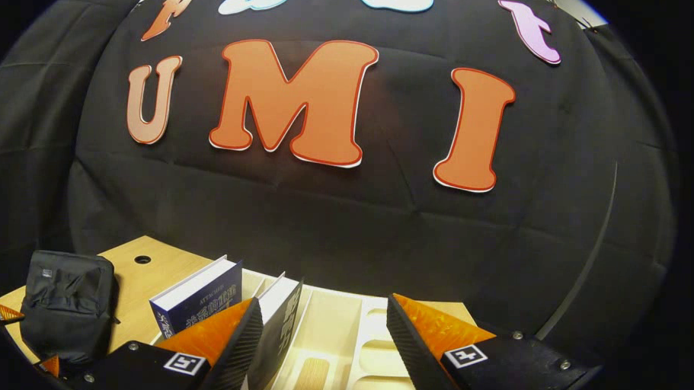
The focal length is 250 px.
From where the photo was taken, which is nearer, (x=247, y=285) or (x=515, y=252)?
(x=247, y=285)

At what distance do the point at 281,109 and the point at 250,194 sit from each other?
0.239 meters

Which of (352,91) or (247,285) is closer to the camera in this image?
(247,285)

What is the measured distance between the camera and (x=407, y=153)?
1.575 ft

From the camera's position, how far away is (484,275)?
56.4 centimetres

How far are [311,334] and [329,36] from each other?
679 millimetres

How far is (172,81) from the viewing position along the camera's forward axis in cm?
47.2

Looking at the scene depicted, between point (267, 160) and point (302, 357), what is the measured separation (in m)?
0.476

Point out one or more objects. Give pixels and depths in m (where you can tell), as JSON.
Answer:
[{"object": "blue book", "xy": [199, 297], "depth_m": 0.211}, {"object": "rack", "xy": [359, 377], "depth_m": 0.212}, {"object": "bag", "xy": [69, 302]}]

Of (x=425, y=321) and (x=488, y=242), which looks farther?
(x=488, y=242)

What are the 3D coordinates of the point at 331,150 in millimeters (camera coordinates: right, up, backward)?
(-31, 103, -490)

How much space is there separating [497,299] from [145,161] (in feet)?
3.912

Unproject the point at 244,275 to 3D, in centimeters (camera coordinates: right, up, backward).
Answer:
(-15.4, -14.0, -33.0)

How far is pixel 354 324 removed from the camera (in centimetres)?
33.2

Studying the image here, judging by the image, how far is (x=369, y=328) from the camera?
0.296 metres

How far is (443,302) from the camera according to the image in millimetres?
601

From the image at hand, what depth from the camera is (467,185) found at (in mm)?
489

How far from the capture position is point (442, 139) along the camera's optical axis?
0.464m
